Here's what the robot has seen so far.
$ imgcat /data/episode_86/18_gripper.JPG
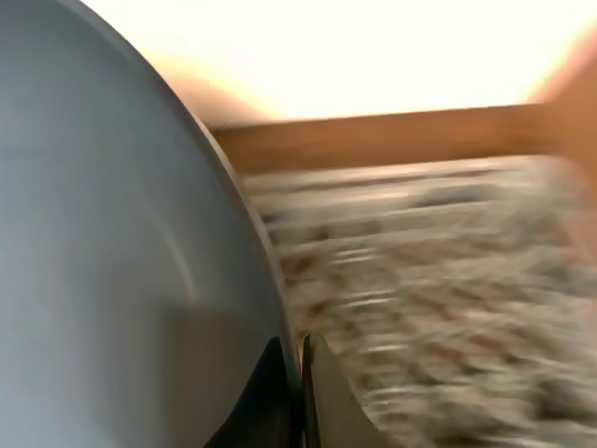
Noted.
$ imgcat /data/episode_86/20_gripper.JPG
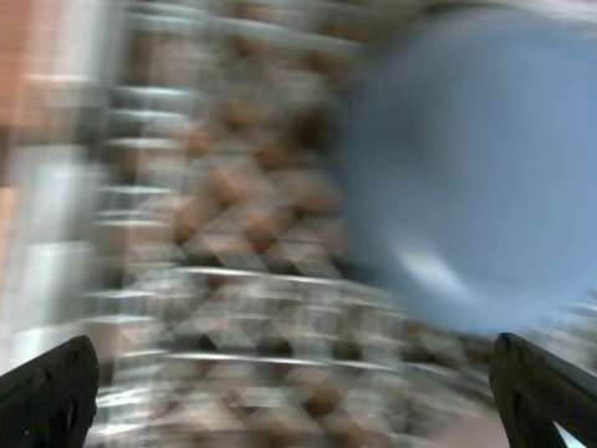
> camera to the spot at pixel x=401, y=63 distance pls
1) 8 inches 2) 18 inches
1
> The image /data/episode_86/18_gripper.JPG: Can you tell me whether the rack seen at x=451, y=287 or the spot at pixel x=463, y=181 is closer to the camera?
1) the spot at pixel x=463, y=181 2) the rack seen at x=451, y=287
2
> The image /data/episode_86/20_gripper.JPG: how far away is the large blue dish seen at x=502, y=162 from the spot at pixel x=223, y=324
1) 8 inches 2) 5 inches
1
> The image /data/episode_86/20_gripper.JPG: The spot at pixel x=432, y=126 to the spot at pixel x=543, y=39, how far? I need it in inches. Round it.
3 inches
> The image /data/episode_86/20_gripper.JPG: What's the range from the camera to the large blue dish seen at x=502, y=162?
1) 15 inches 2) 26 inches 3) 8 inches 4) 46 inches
3
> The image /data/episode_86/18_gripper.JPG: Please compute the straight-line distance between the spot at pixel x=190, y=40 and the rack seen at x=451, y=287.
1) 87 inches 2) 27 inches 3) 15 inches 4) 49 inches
3
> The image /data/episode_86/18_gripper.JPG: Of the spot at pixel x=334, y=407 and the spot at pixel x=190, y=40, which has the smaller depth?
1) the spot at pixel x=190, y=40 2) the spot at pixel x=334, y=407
2
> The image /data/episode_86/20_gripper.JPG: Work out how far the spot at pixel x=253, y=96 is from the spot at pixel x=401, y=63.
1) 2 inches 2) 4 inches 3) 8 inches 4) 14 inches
2
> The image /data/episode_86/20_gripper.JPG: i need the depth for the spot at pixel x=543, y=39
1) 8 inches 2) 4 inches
1
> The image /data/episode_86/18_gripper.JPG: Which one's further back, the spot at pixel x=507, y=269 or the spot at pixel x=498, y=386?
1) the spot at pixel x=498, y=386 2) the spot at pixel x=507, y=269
2
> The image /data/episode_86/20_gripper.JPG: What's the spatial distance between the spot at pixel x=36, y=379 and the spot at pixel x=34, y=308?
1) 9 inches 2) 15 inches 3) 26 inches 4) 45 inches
1
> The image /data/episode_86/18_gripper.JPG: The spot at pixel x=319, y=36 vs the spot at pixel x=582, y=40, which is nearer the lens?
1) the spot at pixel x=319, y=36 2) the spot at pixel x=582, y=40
1
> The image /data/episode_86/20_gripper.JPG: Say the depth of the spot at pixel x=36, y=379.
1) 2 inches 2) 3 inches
2
